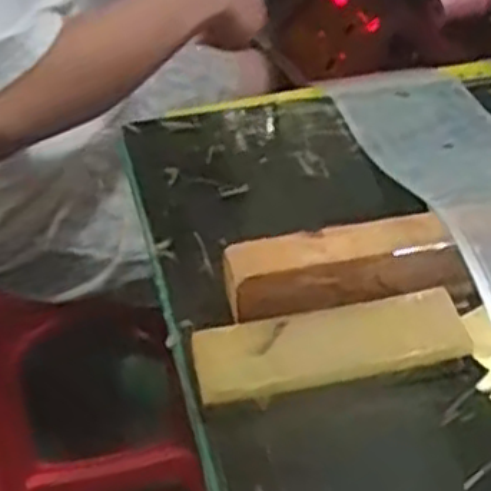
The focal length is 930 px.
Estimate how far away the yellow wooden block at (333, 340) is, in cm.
49.6
